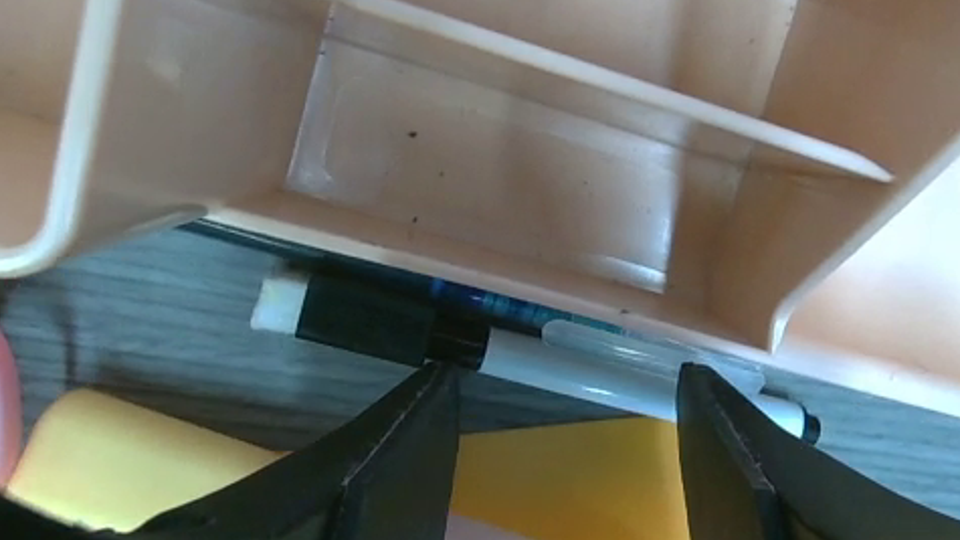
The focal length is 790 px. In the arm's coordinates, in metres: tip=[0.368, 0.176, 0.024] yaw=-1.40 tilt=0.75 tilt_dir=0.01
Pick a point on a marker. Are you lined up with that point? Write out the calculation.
Marker: pixel (433, 334)
Spot straight below the gripper: (561, 381)
Offset right in the picture ~ -0.024 m
Offset up in the picture ~ 0.009 m
Picture right, in the arm's axes = (cos(yaw), sin(yaw)) = (cos(-1.40), sin(-1.40)) = (0.170, -0.985)
Picture up, in the arm's axes = (-sin(yaw), cos(yaw)) = (0.985, 0.170)
Move = offset right * picture right + offset up * picture up = -0.024 * (0.170, -0.985) + 0.009 * (0.985, 0.170) = (0.005, 0.025) m
Target = tip + move = (0.368, 0.176) + (0.005, 0.025) = (0.373, 0.201) m
Distance to move = sqrt(0.005**2 + 0.025**2) = 0.025 m
Lined up (within 0.02 m)? 0.025 >= 0.02, so no
